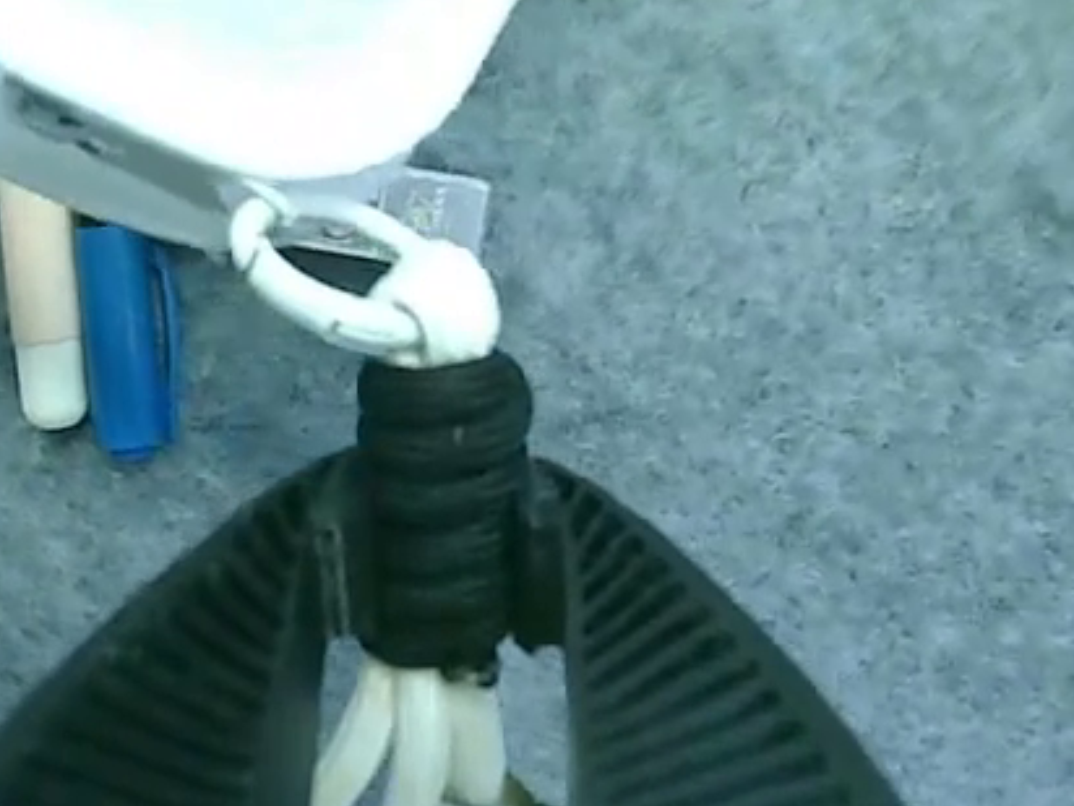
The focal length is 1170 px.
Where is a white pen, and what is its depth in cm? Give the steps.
Position in the image: (40, 241)
Edges: (9, 307), (76, 300)
Size in pixels = √((76 − 9)² + (307 − 300)²) = 67 px
Actual size ≈ 1.1 cm
Depth = focal length × actual size / size in pixels = 1170 × 1.1 / 67 = 19.2 cm
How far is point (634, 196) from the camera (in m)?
0.211
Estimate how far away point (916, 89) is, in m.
0.211
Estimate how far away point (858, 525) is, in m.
0.216
